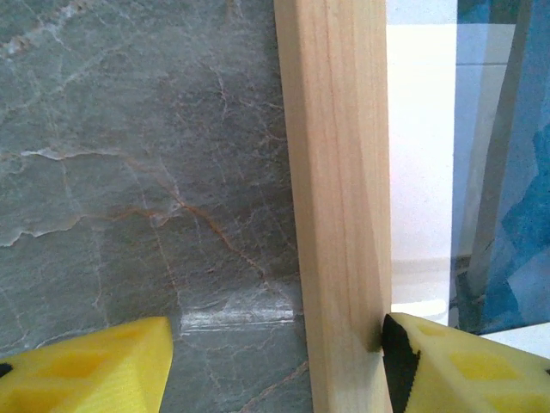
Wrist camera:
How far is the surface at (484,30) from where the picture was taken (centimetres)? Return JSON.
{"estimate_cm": 9}
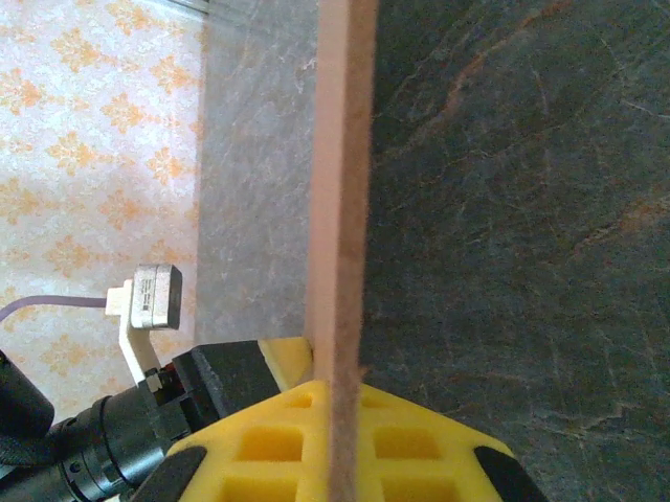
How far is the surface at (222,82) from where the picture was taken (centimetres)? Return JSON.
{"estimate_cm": 52}
